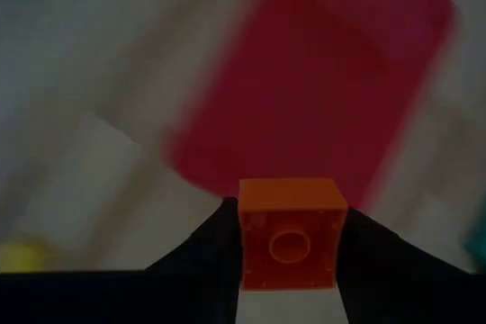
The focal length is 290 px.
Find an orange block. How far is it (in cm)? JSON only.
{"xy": [292, 235], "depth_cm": 8.4}
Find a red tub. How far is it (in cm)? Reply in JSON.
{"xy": [332, 100], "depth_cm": 24.7}
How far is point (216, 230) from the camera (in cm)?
7.7
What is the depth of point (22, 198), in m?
0.214
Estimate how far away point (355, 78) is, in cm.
25.0
